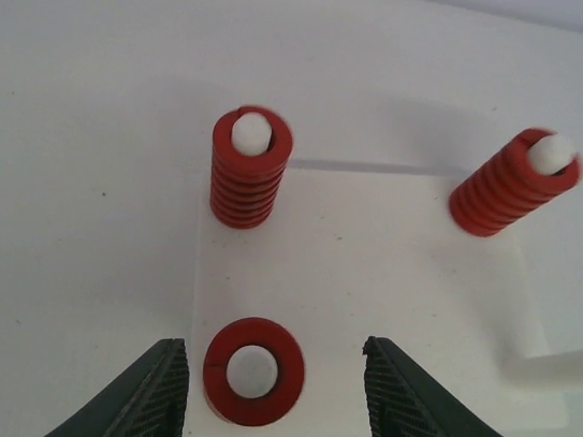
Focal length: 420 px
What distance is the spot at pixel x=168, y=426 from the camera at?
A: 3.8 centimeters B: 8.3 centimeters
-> B
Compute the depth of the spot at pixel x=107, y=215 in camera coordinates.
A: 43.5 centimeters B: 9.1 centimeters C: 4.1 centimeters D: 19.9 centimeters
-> D
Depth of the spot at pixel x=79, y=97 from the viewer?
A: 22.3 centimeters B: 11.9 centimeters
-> A
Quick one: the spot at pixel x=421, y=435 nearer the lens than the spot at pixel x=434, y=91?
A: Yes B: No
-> A
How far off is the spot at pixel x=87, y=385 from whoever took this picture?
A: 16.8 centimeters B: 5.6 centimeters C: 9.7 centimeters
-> A
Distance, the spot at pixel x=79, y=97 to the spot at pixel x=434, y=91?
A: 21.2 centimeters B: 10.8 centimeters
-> A
